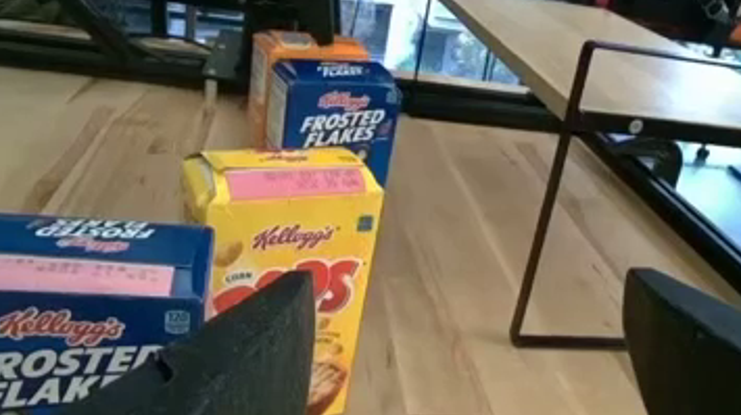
How far do the fingertips need to slide left or right to match up with the blue cereal box at (x=55, y=297)?
Left: 10.6 cm.

Determine if the orange box at (x=278, y=44) is positioned left of the end effector. (Y/N)
Y.

What's the approach distance from the fingertips to the blue cereal box at (x=55, y=297)?
6.0 cm.

Homework: given the wrist camera view, must the robot's hand move up or down to point directly at the blue cereal box at (x=55, y=297)?
Down.

